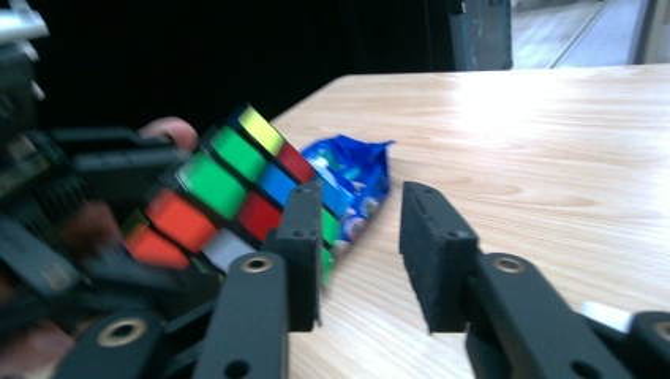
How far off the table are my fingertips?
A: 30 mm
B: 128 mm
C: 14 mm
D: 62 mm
B
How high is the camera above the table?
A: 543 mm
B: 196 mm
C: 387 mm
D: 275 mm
B
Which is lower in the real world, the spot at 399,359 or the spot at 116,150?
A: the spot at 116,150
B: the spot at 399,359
B
